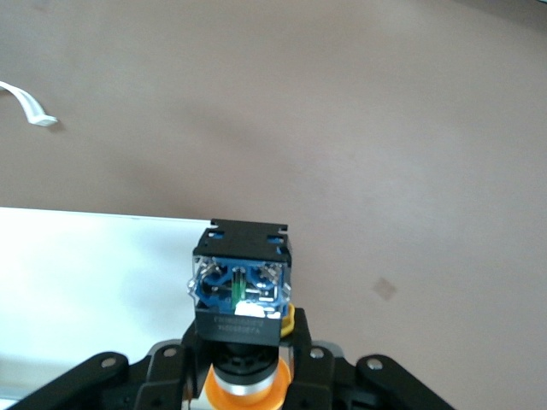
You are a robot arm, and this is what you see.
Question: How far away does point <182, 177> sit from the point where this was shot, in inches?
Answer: about 20.0 inches

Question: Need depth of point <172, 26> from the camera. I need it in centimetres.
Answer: about 50.9 centimetres

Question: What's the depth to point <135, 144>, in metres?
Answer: about 0.515 metres

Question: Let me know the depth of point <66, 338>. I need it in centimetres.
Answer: about 33.3 centimetres

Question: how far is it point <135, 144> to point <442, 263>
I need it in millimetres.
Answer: about 496 millimetres

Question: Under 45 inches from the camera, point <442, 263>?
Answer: yes

